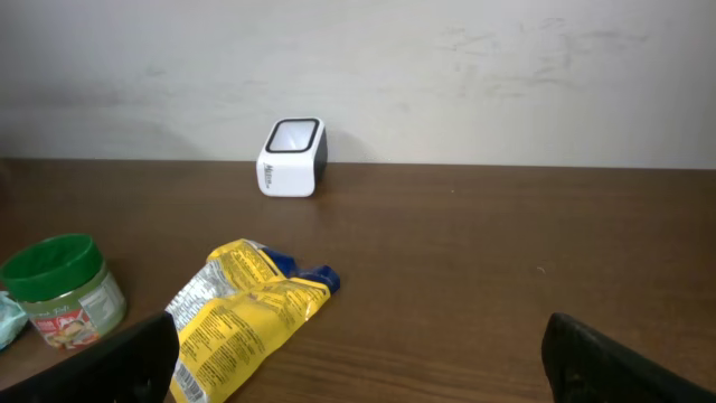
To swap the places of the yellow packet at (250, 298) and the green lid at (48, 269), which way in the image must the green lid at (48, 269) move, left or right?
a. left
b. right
b
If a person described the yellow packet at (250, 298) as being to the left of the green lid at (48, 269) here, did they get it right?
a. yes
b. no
b
